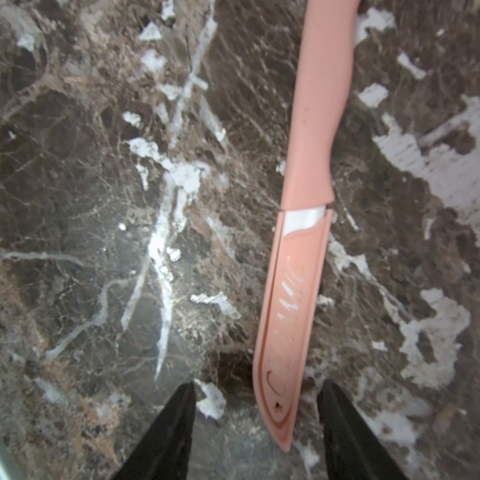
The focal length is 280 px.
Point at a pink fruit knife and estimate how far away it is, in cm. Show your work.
Position in the image: (322, 84)
Edges: (277, 217), (329, 225)
Size in the image = sqrt((329 - 277)^2 + (225 - 217)^2) = 53 px
True size: about 1.9 cm
Distance from the camera = focal length * true size / size in the image = 280 * 1.9 / 53 = 10.0 cm
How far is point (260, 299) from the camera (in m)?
0.11
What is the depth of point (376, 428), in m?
0.11
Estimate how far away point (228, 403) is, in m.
0.11
